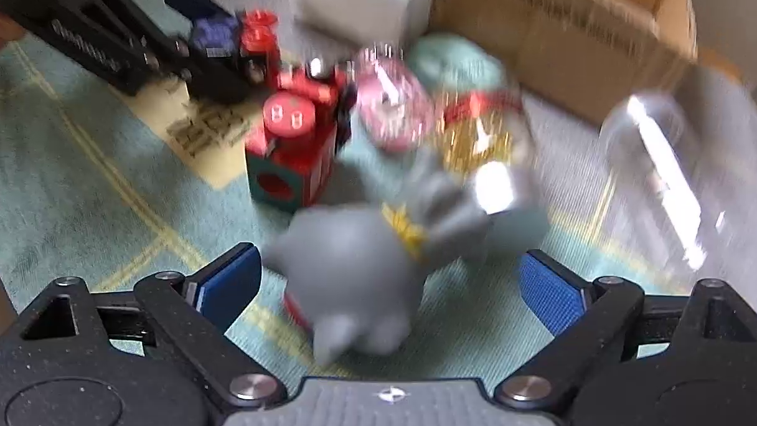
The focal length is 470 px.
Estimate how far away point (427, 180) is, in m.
0.15
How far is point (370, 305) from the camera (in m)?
0.14
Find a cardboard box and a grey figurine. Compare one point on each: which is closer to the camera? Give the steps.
Cardboard box: pixel (588, 17), depth ≈ 23.6 cm
Grey figurine: pixel (357, 267), depth ≈ 14.2 cm
Depths: 14.2 < 23.6
Closer: grey figurine
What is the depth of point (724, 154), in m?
0.30
